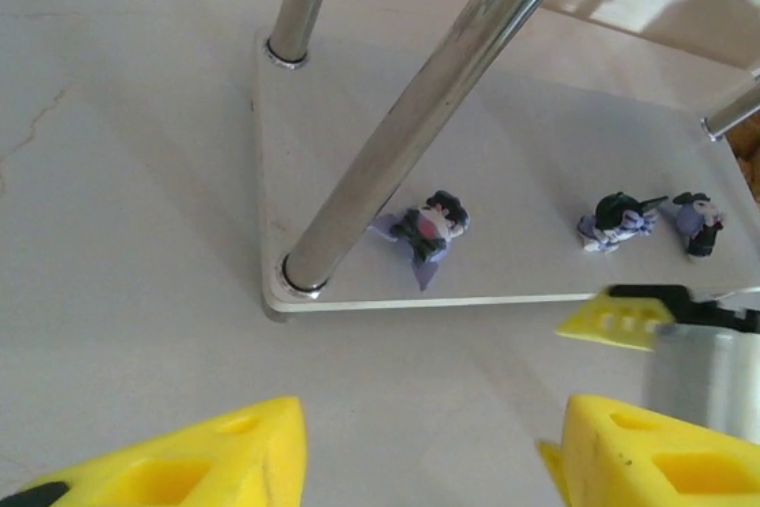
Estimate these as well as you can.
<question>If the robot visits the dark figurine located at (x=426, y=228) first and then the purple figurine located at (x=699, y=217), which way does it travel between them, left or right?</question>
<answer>right</answer>
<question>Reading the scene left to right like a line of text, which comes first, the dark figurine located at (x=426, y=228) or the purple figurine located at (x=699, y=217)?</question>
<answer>the dark figurine</answer>
